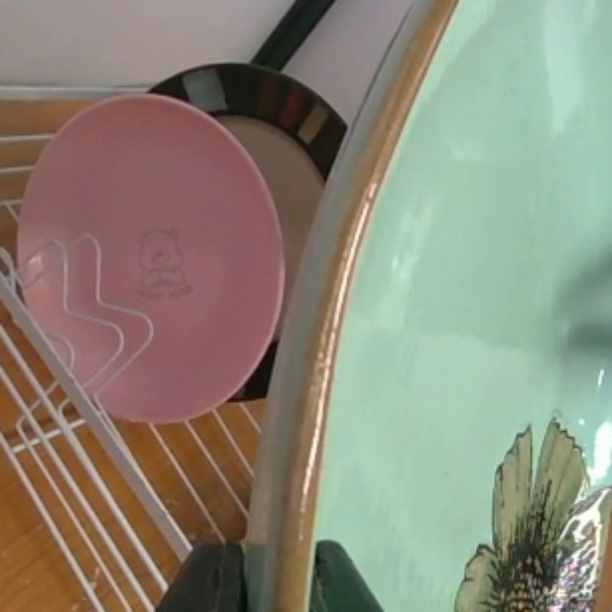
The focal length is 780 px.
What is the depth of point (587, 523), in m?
0.214
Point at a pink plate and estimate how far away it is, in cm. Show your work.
Location: (142, 184)
Opposite edges: (62, 130), (245, 379)
Size in the image = √((245 − 62)² + (379 − 130)²) = 309 px
Real size ≈ 19.3 cm
Distance = focal length × real size ÷ size in the image = 780 × 19.3 ÷ 309 = 48.7 cm
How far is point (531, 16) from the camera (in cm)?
15.0
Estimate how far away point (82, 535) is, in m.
0.455
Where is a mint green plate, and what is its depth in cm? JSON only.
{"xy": [455, 373], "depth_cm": 15.4}
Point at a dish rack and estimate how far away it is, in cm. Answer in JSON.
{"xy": [96, 507], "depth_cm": 47.3}
